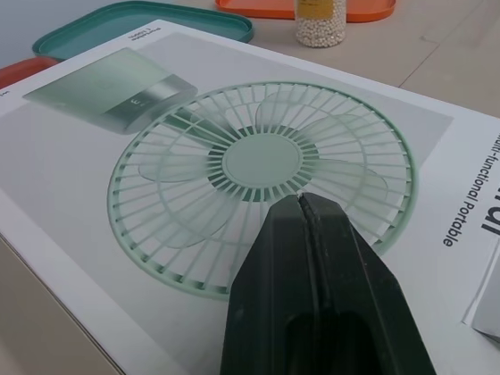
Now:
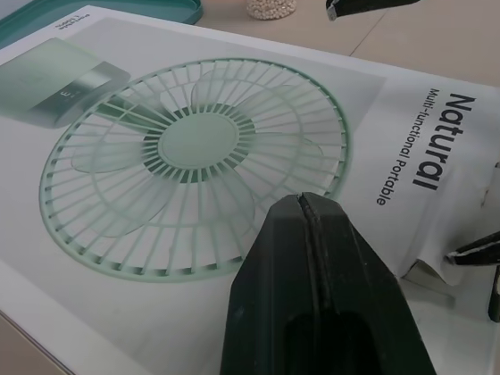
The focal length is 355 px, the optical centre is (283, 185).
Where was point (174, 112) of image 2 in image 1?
[239, 130]
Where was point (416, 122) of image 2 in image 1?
[484, 166]
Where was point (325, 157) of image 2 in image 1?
[389, 190]
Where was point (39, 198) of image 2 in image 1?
[107, 201]
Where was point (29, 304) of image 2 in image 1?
[93, 305]
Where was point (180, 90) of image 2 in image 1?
[245, 109]
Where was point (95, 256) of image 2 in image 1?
[157, 265]
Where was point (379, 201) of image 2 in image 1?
[445, 242]
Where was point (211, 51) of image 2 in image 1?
[275, 74]
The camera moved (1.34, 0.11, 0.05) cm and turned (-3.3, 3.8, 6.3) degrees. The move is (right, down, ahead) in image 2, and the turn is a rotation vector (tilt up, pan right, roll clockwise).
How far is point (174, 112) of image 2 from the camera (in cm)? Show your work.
Match in image 1: (239, 130)
Lens distortion: small
With the camera's turn undone = (239, 130) rotated by (3.3, -3.8, -6.3) degrees = (207, 115)
Disparity in x = 207 - 174 = 33 px
Pixels from centre = 207 - 283 = -76 px
Depth = (focal length · move right - pixels from centre · move ahead) / disparity = (355 · 1.34 - (-76) · 0.05) / 33 = (475.7 - (-3.8)) / 33 = 479.5 / 33 = 14.5 cm
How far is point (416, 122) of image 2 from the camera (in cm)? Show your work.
Match in image 1: (484, 166)
Lens distortion: small
With the camera's turn undone = (484, 166) rotated by (3.3, -3.8, -6.3) degrees = (451, 126)
Disparity in x = 451 - 416 = 35 px
Pixels from centre = 451 - 283 = 168 px
Depth = (focal length · move right - pixels from centre · move ahead) / disparity = (355 · 1.34 - 168 · 0.05) / 35 = (475.7 - 8.4) / 35 = 467.3 / 35 = 13.4 cm
